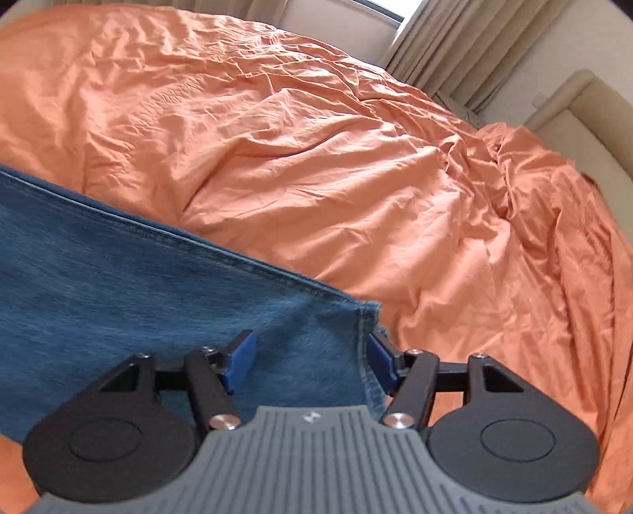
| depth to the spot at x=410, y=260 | 31 centimeters |
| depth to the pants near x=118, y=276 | 19 centimeters |
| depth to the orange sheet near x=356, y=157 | 39 centimeters |
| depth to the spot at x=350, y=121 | 45 centimeters |
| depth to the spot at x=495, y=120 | 114 centimeters |
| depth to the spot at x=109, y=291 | 18 centimeters |
